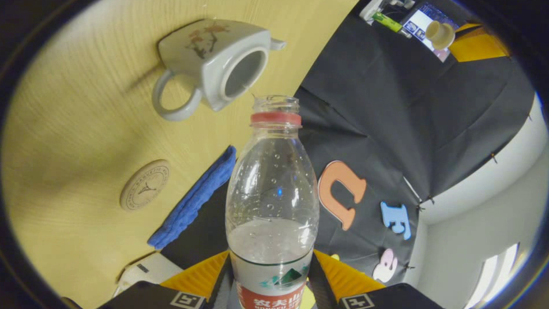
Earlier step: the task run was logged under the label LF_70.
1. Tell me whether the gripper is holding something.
Yes, it is.
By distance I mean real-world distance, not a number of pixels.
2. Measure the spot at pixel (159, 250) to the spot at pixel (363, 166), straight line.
1071 millimetres.
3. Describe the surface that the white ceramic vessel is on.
It is on a light wood-grain tabletop.
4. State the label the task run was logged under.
The task run was logged under the label LF_70.
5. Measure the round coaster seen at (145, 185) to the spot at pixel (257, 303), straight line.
289 millimetres.
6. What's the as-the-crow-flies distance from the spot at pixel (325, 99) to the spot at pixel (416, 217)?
1262 millimetres.
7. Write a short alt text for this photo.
Gripper holding a plastic bottle near a teapot-like vessel
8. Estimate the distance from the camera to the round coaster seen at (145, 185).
268 millimetres.
